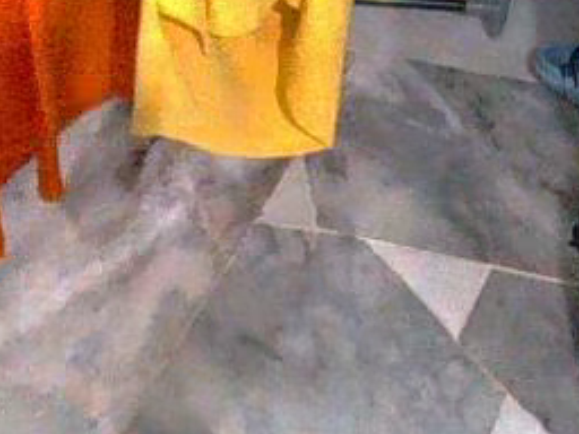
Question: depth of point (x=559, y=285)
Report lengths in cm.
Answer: It's about 93.6 centimeters away.

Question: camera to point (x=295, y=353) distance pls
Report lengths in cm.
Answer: 87.8 centimeters.

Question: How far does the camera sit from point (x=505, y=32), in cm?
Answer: About 117.0 centimeters from the camera.

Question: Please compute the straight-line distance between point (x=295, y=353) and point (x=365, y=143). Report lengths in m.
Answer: Around 0.280 meters.

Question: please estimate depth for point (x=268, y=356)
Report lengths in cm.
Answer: I'd say 87.5 centimeters.

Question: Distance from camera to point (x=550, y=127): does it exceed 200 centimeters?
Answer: No

